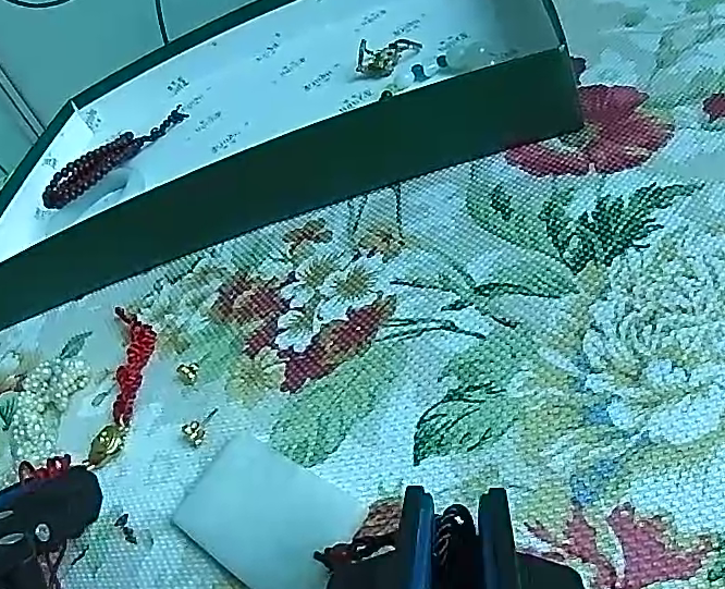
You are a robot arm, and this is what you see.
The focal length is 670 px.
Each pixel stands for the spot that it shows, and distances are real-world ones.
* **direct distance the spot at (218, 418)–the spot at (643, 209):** 15.0 cm
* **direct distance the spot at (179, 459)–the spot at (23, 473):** 8.3 cm
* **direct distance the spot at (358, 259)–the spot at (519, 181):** 6.3 cm
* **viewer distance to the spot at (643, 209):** 19.6 cm
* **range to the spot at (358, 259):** 23.7 cm
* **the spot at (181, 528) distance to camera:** 18.2 cm
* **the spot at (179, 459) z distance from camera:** 20.4 cm
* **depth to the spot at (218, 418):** 20.9 cm
